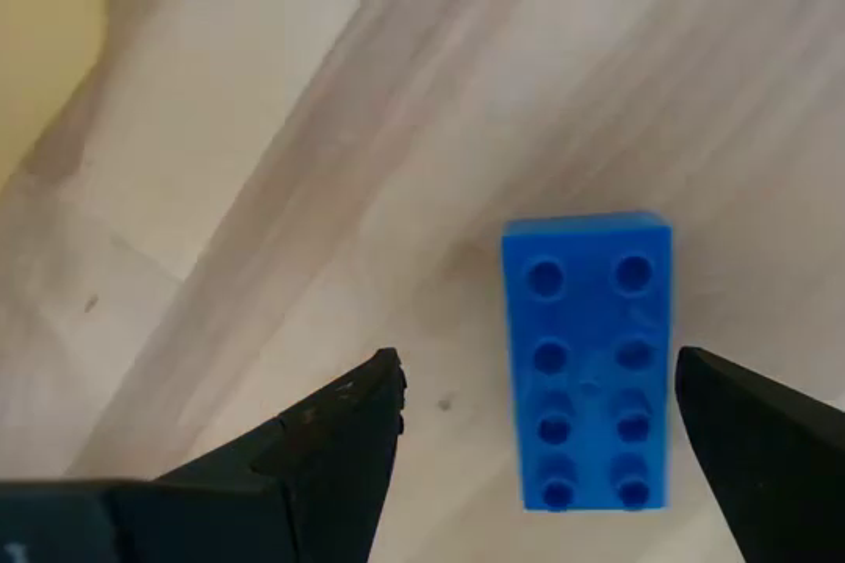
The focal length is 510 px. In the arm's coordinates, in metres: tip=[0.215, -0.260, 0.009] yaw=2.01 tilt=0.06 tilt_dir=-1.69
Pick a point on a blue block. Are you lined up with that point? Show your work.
Blue block: pixel (587, 265)
Going straight down, the gripper lands at: (536, 375)
Offset right in the picture ≈ 0.009 m
Offset up in the picture ≈ 0.027 m
Picture right, in the arm's axes = (cos(yaw), sin(yaw)) = (cos(2.01), sin(2.01)) = (-0.425, 0.905)
Picture up, in the arm's axes = (-sin(yaw), cos(yaw)) = (-0.905, -0.425)
Move = offset right × picture right + offset up × picture up = 0.009 × (-0.425, 0.905) + 0.027 × (-0.905, -0.425) = (-0.028, -0.003) m
Goal = tip + move = (0.215, -0.260) + (-0.028, -0.003) = (0.187, -0.263) m
Distance to move = √((-0.028)² + (-0.003)²) = 0.028 m
Lined up (within 0.02 m)? 0.028 ≥ 0.02, so no
